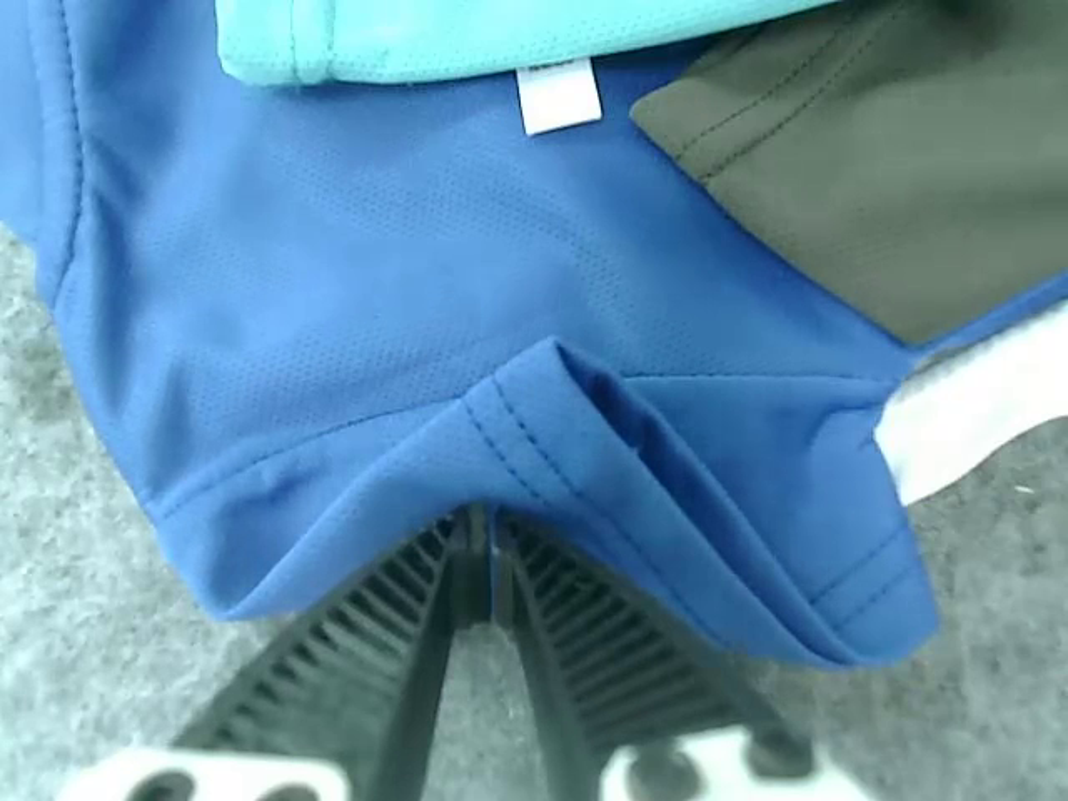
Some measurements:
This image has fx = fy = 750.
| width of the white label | 1.4 centimetres |
